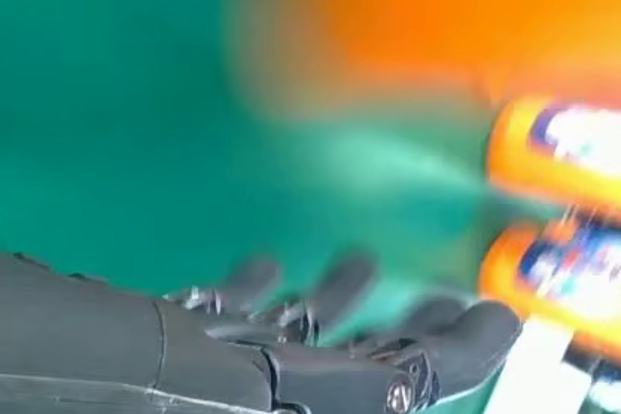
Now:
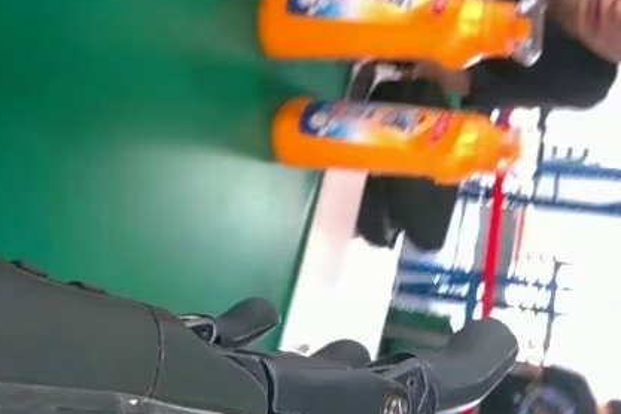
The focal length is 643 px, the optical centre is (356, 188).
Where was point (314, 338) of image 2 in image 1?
out of view
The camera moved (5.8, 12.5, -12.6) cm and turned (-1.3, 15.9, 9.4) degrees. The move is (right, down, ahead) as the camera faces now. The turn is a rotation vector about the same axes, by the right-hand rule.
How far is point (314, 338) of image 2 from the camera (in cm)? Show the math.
In image 1: out of view, so can't triangulate
Estimated depth ~ 97.9 cm
